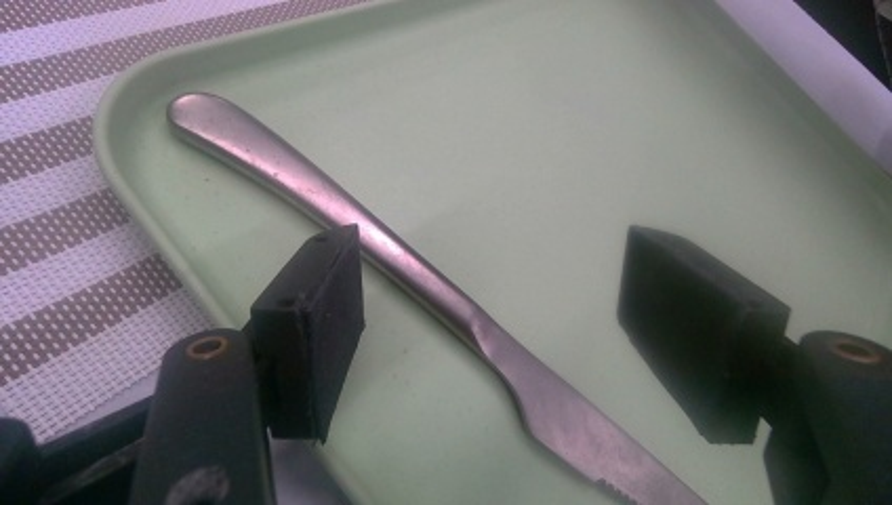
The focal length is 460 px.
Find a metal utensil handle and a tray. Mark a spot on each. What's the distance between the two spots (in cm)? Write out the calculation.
Metal utensil handle: at (211, 123), depth: about 13.2 cm
Tray: at (529, 125), depth: about 19.4 cm
Gap in the image plane: about 10.5 cm
Depth gap = 19.4 - 13.2 = 6.2 cm
Distance = sqrt(gap in the image plane^2 + depth gap^2) = sqrt(10.5^2 + 6.2^2) = 12.2 cm
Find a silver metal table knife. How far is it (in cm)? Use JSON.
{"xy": [564, 421], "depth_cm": 13.7}
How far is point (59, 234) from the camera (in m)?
0.112
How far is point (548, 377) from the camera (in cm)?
14.1
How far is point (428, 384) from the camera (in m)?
0.126
